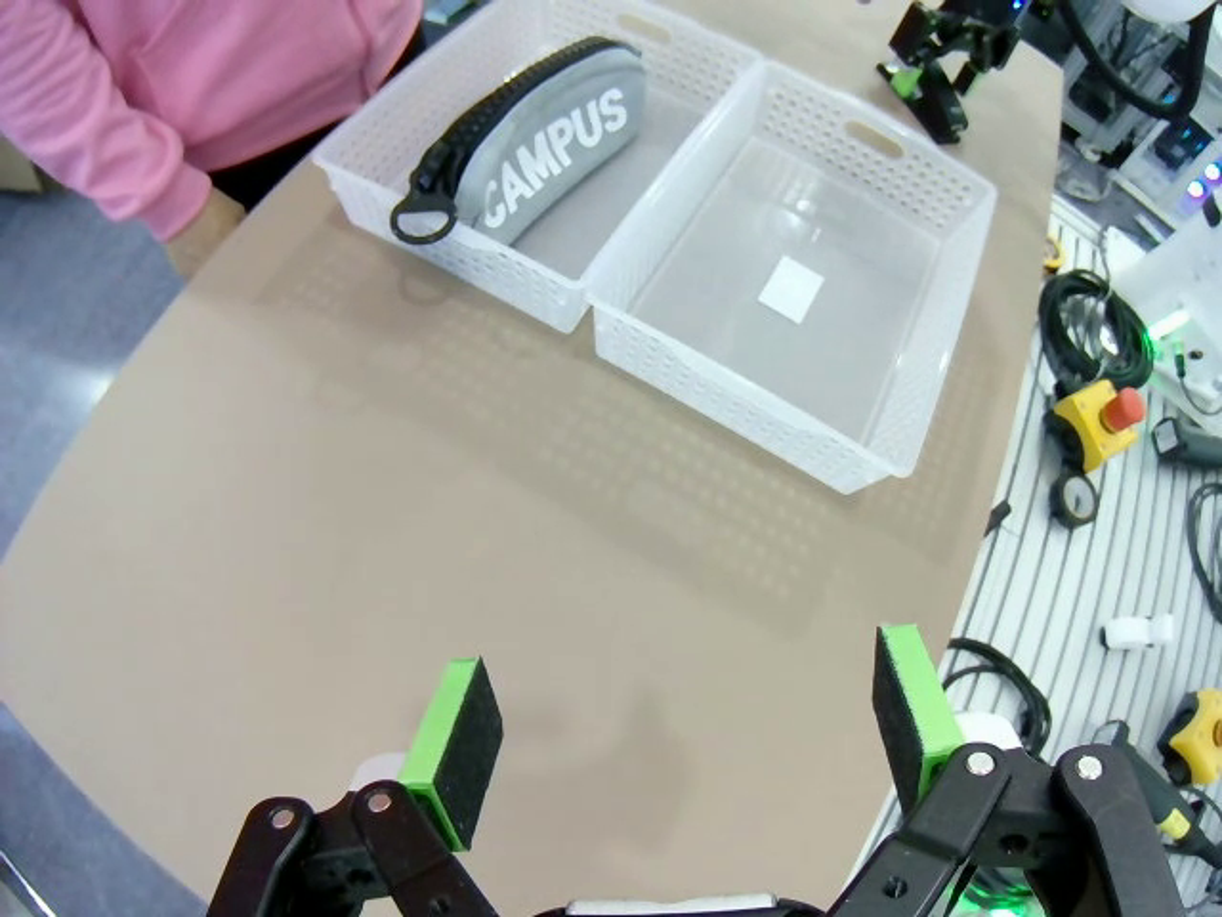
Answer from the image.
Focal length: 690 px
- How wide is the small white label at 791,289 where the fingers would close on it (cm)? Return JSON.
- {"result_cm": 4}
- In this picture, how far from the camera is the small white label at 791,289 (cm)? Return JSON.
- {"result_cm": 49}
